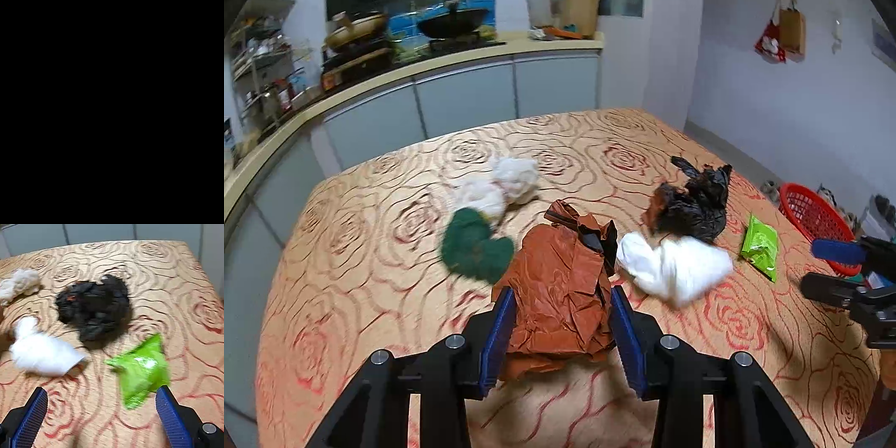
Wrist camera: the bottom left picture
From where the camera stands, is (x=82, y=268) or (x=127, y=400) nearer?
(x=127, y=400)

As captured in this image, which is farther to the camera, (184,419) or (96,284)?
(96,284)

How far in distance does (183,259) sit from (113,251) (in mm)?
152

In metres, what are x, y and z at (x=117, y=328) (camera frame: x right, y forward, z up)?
(0.007, 0.235, 0.009)

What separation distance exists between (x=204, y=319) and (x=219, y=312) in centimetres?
3.0

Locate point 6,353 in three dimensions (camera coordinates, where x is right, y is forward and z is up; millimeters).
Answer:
(-137, 226, -23)

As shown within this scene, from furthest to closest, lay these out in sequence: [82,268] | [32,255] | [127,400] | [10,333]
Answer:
[32,255] → [82,268] → [10,333] → [127,400]

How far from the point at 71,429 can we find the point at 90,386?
1.85 inches

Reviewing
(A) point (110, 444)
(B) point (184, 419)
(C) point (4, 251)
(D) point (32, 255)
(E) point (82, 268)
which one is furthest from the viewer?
(C) point (4, 251)

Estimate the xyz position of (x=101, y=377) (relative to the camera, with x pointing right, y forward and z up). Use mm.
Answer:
(-11, 190, -41)

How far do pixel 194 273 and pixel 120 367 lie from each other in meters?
0.236

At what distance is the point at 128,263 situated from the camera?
1.160ft

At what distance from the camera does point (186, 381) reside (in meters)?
0.176

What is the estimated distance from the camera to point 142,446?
0.454ft

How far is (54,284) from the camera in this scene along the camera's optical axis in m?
0.329

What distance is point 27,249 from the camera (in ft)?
3.158

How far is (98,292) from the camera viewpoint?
0.181 meters

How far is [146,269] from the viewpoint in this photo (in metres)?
0.328

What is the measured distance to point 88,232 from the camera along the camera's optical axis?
3.001ft

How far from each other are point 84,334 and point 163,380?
91 mm

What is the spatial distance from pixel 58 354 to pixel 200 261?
43.28 inches

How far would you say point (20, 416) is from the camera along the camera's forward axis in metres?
0.081

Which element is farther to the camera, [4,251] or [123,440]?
[4,251]
